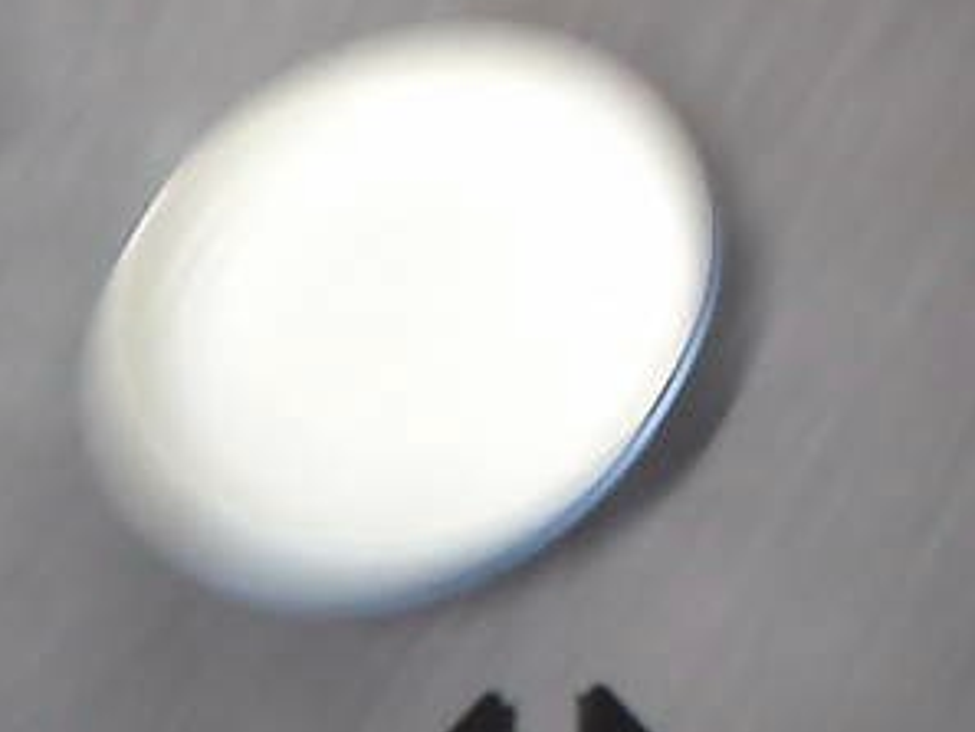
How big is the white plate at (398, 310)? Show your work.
Real size ≈ 25.0 cm
Edges: (203, 579), (605, 56)
Apparent size = √((605 - 203)² + (579 - 56)²) = 660 px
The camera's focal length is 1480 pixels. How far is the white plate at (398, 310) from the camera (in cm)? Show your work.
Distance from the camera = focal length · real size / apparent size = 1480 · 25.0 / 660 = 56.1 cm
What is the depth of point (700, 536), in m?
0.45
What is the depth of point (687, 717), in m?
0.42
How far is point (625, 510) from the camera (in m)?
0.46
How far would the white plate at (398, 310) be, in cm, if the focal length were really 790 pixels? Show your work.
Distance from the camera = focal length · real size / apparent size = 790 · 25.0 / 660 = 29.9 cm
